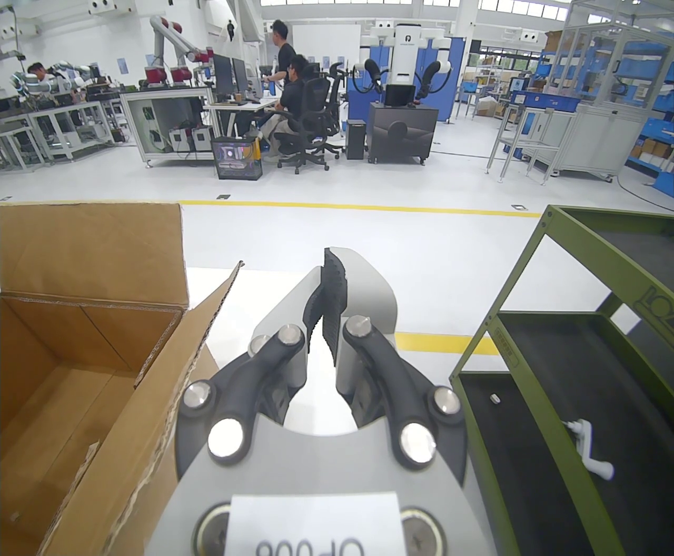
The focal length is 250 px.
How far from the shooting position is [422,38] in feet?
8.74

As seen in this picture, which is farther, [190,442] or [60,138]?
[60,138]

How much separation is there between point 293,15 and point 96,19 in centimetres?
374.6

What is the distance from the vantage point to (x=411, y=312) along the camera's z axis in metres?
1.32

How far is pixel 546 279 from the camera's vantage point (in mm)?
1517

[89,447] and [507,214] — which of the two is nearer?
[89,447]

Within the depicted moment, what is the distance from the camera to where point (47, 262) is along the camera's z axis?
0.29 meters

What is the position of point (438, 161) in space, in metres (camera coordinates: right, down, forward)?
(1.592, -1.538, 3.474)

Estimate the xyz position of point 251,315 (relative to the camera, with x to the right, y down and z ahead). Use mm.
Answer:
(-147, 87, 505)

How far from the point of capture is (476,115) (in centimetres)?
556.8

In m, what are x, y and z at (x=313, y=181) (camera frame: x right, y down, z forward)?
(-0.136, -1.003, 2.829)

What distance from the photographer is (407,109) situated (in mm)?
2940

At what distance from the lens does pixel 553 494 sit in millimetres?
625

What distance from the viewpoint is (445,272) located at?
5.174 ft

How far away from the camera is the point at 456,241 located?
186.9 cm

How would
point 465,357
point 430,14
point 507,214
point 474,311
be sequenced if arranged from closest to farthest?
point 465,357 → point 474,311 → point 507,214 → point 430,14

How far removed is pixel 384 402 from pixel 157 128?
4.09 metres

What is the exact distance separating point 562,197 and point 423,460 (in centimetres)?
366.8

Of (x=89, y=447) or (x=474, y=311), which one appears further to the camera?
(x=474, y=311)

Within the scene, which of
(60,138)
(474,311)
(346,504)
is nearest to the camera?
(346,504)

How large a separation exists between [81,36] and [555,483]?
321.68 inches

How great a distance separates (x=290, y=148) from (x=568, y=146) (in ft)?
11.16

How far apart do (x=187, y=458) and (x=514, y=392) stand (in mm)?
1150
